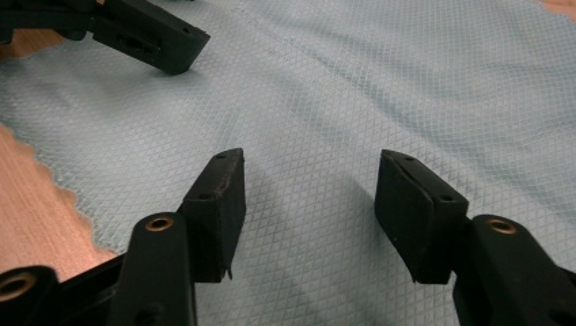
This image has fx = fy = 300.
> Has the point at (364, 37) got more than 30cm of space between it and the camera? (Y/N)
N
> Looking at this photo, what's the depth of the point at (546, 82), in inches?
5.6in
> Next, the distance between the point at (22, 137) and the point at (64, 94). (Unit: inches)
1.0in
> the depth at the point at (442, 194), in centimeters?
6.7cm
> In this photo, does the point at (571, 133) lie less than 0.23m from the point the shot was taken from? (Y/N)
Y
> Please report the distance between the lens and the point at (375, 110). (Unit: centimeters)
13.1cm
